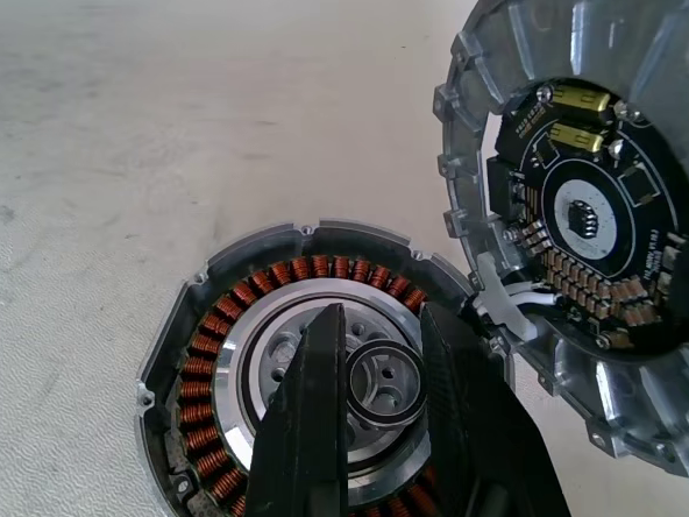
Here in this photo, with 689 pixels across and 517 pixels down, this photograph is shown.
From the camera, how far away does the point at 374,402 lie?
0.109m

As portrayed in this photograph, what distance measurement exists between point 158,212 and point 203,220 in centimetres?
1.7

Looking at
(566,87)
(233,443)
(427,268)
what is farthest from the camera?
(427,268)

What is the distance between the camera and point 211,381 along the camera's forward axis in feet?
0.367

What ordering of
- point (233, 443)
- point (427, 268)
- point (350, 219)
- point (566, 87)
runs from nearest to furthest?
point (566, 87) < point (233, 443) < point (427, 268) < point (350, 219)

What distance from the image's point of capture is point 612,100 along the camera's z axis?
70 millimetres

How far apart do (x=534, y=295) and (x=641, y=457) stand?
36mm

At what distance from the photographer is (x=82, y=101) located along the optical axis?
0.195 metres

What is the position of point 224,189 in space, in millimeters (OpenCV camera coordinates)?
(-46, -27, 176)

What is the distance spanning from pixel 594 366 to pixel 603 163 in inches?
1.53

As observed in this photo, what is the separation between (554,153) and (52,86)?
21.1 cm

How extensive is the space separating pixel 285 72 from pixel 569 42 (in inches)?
6.98

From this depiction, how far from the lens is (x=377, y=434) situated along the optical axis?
0.103m

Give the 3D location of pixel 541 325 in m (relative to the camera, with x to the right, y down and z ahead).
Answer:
(0.044, 0.015, 0.103)

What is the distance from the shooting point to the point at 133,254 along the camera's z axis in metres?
0.155

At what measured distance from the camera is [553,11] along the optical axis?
71 millimetres

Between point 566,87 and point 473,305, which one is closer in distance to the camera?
point 566,87

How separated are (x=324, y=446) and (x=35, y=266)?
5.18 inches

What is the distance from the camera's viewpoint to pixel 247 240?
13.0cm

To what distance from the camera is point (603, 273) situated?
0.084 m

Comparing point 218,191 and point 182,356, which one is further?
point 218,191

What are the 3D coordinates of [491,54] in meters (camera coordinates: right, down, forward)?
(0.028, -0.039, 0.087)
